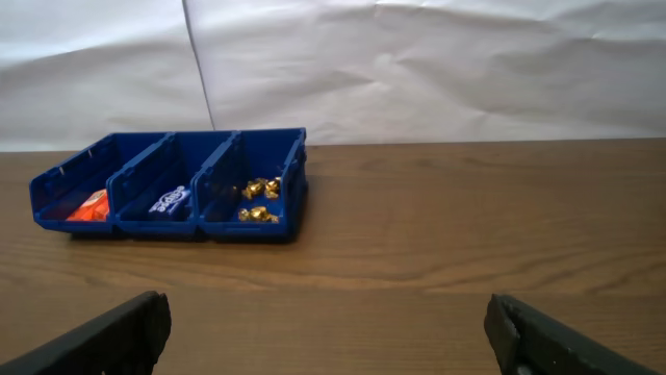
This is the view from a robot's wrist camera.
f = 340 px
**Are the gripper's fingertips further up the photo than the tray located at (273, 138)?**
No.

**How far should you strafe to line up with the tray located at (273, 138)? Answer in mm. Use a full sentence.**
I need to move sideways to line up with the tray, and the move is 86 mm left.

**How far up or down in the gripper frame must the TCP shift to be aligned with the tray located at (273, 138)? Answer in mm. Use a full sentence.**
For the arm to point straight at the tray located at (273, 138), its up/down shift in the gripper's frame is 82 mm down.

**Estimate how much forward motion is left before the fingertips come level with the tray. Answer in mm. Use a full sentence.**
Only counting the approach direction, the tray is forward of the fingertip plane by 366 mm.

